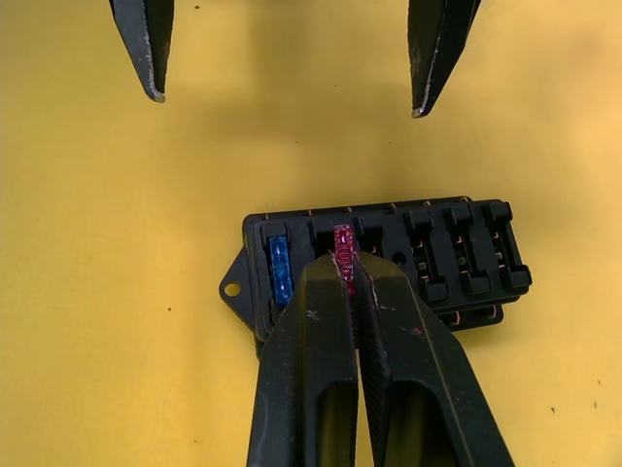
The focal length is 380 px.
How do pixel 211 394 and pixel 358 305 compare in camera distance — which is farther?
pixel 211 394

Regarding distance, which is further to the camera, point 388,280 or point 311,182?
point 311,182

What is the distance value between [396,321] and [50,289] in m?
0.109

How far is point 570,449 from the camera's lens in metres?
0.133

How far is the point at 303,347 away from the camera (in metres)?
0.063

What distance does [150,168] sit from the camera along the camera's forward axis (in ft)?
0.447

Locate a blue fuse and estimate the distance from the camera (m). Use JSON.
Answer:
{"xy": [280, 269], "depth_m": 0.115}

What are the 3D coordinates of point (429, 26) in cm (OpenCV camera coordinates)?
(3.2, -5.5, 10.2)

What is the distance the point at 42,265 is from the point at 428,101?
0.127 meters

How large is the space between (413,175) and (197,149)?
0.086 metres

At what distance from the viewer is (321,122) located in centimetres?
15.6

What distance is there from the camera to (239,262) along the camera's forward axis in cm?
12.3

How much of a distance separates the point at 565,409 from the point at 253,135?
15.3 centimetres

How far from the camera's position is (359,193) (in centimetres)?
15.0

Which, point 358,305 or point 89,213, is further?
point 89,213

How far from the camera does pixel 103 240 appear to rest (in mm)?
126

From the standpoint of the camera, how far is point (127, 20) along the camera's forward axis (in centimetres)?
9.1

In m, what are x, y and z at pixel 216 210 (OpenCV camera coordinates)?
(-0.033, -0.008, 0.136)

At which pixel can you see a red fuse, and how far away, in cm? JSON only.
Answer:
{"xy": [343, 246], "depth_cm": 9.7}
